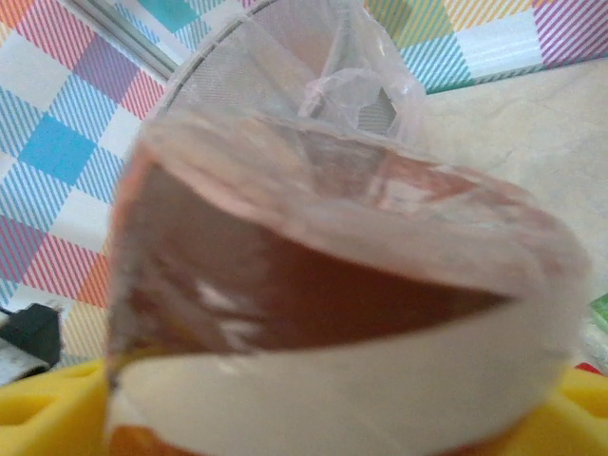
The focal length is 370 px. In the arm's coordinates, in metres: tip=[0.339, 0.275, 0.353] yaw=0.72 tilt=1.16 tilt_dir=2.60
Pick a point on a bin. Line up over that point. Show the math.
Bin: at (285, 57)
Spot straight below the gripper: (532, 451)
Gap right in the picture ≈ -0.096 m
Gap up in the picture ≈ 0.378 m
Picture right, in the arm's axes = (cos(yaw), sin(yaw)) = (cos(0.72), sin(0.72)) = (0.752, 0.659)
Picture up, in the arm's axes = (-sin(yaw), cos(yaw)) = (-0.659, 0.752)
Move = gap right × picture right + gap up × picture up = -0.096 × (0.752, 0.659) + 0.378 × (-0.659, 0.752) = (-0.321, 0.221) m
Target = tip + move = (0.339, 0.275) + (-0.321, 0.221) = (0.018, 0.496) m
Length of the move = √((-0.321)² + 0.221²) = 0.390 m
Lined up already (within 0.02 m)? 0.390 ≥ 0.02, so no
